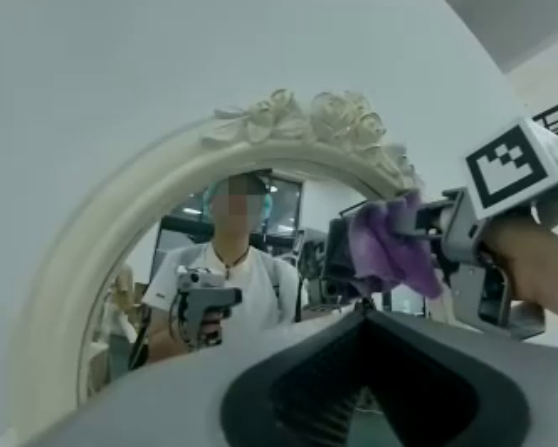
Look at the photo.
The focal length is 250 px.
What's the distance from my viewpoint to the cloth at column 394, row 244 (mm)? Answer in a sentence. From where the picture was taken, the cloth at column 394, row 244 is about 265 mm away.
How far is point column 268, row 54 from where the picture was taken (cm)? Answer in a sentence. From where the picture was taken, point column 268, row 54 is about 28.4 cm away.
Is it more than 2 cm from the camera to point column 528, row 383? Yes.
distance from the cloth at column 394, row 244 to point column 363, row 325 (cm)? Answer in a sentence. Measured in 3D, the distance from the cloth at column 394, row 244 to point column 363, row 325 is 19.2 cm.
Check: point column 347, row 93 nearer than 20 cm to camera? No.
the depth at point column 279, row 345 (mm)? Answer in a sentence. The camera is separated from point column 279, row 345 by 87 mm.
